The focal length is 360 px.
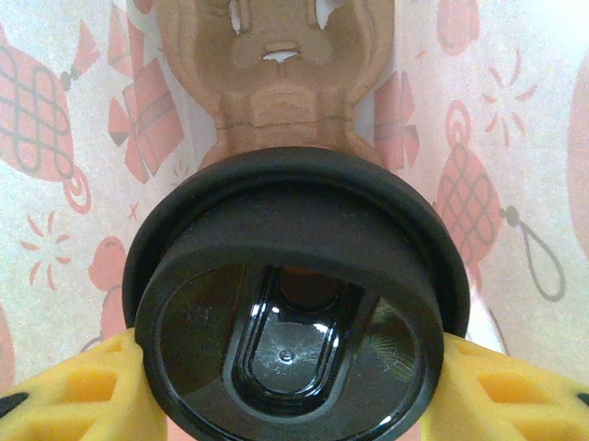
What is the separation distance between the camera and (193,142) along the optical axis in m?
0.23

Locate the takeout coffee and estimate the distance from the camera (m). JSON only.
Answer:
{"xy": [285, 322], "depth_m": 0.077}

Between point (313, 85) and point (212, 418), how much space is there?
14.8 cm

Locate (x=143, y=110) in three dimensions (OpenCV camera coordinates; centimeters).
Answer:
(-7.6, -5.2, 17.4)

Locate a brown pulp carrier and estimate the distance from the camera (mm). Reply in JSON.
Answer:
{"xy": [276, 83], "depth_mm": 178}

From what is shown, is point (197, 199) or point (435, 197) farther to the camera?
point (435, 197)

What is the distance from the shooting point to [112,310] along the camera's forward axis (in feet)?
0.44

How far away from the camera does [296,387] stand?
8.2 centimetres

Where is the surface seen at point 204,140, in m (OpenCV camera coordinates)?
(-0.059, -0.049, 0.226)

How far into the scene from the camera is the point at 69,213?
0.12m

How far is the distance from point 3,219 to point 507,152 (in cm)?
12.7

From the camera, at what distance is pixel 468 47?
98mm

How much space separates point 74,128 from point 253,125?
0.269ft

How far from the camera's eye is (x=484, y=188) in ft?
0.34

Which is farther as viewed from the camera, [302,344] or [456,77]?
[456,77]

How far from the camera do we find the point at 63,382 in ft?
0.22

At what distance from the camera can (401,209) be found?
3.06 inches

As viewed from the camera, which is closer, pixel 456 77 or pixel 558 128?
pixel 558 128

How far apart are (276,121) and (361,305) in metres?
0.13
